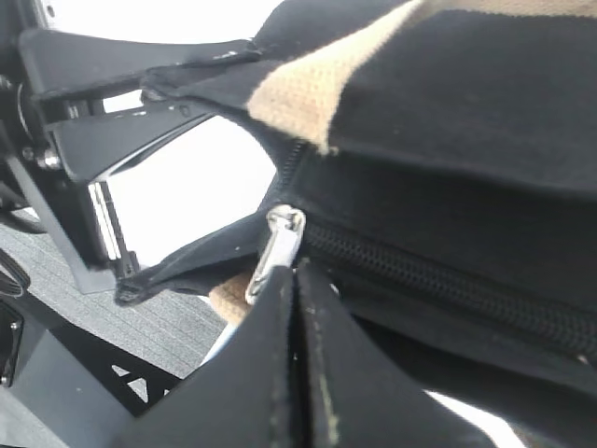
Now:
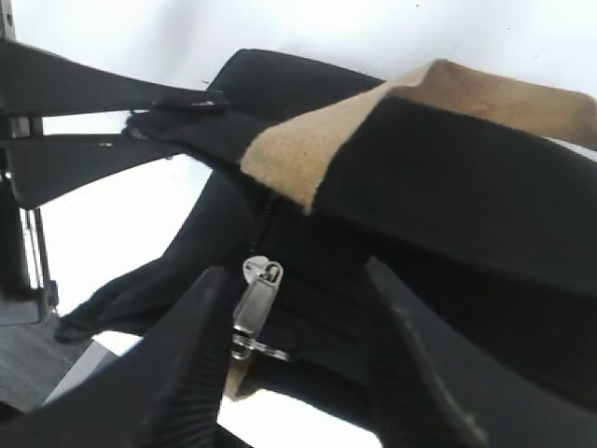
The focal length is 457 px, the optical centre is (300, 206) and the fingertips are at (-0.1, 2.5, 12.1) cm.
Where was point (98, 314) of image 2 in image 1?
[149, 277]
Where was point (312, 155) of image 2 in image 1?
[324, 86]
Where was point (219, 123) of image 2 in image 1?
[239, 71]
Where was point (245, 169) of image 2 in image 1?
[254, 113]
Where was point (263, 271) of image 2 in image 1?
[287, 220]
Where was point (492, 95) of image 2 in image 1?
out of view
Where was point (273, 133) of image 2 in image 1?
[284, 70]
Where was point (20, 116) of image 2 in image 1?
[74, 99]
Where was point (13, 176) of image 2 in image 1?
[63, 156]
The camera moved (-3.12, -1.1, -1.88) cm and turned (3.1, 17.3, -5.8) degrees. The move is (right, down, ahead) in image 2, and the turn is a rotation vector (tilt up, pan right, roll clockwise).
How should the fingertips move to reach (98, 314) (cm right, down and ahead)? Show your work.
In image 1: (149, 277)
Lens distortion: small
With the camera's turn undone = (149, 277) rotated by (-3.1, -17.3, 5.8) degrees = (-39, 291)
Parallax in x = -39 - 98 = -137 px
Pixels from centre = -39 - 300 = -339 px
Depth = (focal length * move right - pixels from centre * move ahead) / parallax = (457 * (-3.12) - (-339) * (-1.88)) / (-137) = (-1425.84 - 637.32) / (-137) = -2063.16 / (-137) = 15.1 cm
Right of the camera = (x - centre x) * depth / focal length = (98 - 300) * 15.1 / 457 = -6.7 cm
Down from the camera = (y - centre y) * depth / focal length = (314 - 206) * 15.1 / 457 = 3.6 cm
From the fingertips = (right, down, depth) - fingertips = (-6.7, 3.6, 15.1) - (-0.1, 2.5, 12.1) = (-6.6, 1.1, 3.0) cm
Between the fingers? no
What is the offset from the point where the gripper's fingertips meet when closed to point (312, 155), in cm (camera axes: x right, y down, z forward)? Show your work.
In image 1: (324, 86)
Lens distortion: small
With the camera's turn undone = (324, 86) rotated by (-3.1, -17.3, 5.8) degrees = (196, 105)
Parallax in x = 196 - 312 = -116 px
Pixels from centre = 196 - 300 = -104 px
Depth = (focal length * move right - pixels from centre * move ahead) / parallax = (457 * (-3.12) - (-104) * (-1.88)) / (-116) = (-1425.84 - 195.52) / (-116) = -1621.36 / (-116) = 14.0 cm
Right of the camera = (x - centre x) * depth / focal length = (312 - 300) * 14.0 / 457 = 0.4 cm
Down from the camera = (y - centre y) * depth / focal length = (155 - 206) * 14.0 / 457 = -1.6 cm
From the fingertips = (right, down, depth) - fingertips = (0.4, -1.6, 14.0) - (-0.1, 2.5, 12.1) = (0.5, -4.1, 1.9) cm
Between the fingers? no
